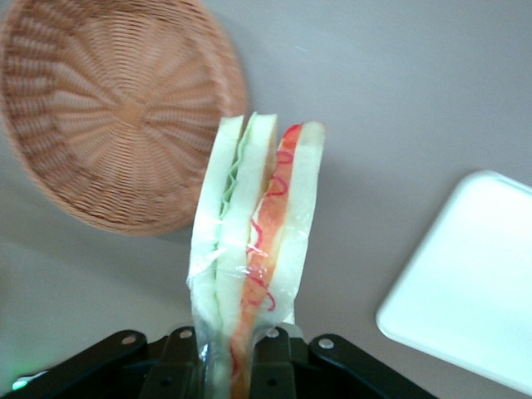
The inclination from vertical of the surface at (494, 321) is 88 degrees.
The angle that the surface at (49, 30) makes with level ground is 47 degrees.
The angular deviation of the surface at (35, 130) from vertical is 40 degrees.
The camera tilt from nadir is 19 degrees.
